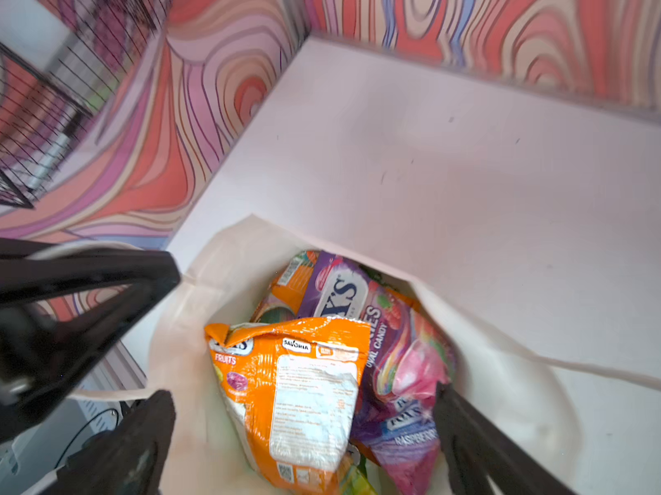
[request] What is the direct line distance between the orange pouch at (304, 365) and the point at (557, 57) (millimetres)? Number only.
[reply] 535
[request] Of the point at (570, 73) and the orange pouch at (304, 365), which is a longer way from the camera?
[reply] point at (570, 73)
[request] The point at (136, 114) to the point at (596, 376), how far (millimetres)? Number only.
[reply] 719
